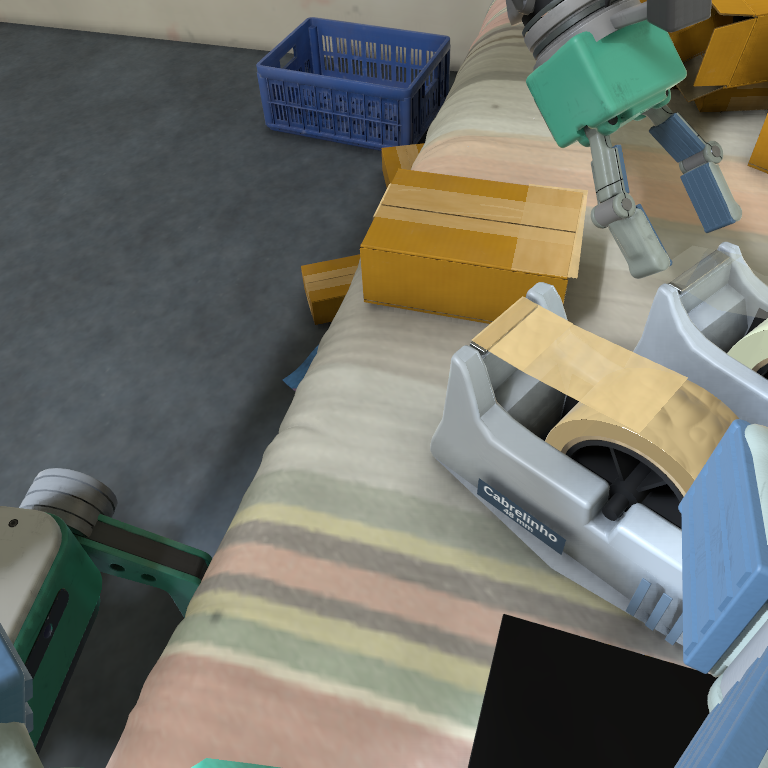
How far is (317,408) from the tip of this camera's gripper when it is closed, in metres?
0.415

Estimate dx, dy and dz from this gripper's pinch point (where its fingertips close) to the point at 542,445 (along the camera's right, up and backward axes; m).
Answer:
(0.090, -0.033, -0.270)

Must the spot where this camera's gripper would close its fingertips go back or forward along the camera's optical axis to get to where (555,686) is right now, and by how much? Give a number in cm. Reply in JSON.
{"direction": "forward", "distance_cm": 10.2}

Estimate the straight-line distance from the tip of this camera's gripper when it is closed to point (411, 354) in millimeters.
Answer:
436

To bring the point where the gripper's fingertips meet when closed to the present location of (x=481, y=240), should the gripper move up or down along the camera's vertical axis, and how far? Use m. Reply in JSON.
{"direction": "up", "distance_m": 0.112}

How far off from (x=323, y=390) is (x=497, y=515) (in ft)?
0.556

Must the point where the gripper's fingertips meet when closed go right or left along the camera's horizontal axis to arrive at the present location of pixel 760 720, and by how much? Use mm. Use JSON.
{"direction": "right", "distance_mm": 41}

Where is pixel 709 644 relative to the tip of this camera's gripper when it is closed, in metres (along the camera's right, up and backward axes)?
(0.049, -0.036, 0.023)

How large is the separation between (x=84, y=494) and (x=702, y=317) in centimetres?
60.9

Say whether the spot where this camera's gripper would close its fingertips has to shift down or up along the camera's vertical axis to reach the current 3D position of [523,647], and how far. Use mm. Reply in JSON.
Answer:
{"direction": "down", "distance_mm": 86}

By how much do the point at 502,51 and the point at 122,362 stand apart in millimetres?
851

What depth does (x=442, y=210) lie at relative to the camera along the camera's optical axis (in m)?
0.582

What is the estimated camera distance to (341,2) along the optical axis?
6.527 ft

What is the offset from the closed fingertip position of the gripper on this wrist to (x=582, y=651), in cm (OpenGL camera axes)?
(6.7, -8.6, -10.9)

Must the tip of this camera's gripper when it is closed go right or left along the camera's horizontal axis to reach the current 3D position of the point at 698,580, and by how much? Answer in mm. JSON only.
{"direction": "right", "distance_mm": 52}

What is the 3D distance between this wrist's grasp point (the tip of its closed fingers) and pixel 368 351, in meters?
0.440

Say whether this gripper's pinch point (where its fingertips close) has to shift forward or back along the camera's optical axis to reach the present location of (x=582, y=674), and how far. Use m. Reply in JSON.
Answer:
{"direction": "forward", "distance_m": 0.104}

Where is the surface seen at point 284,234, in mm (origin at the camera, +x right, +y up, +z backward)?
(-217, 326, -1566)

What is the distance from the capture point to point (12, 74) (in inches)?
83.40

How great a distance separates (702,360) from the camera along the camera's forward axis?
43.7 centimetres
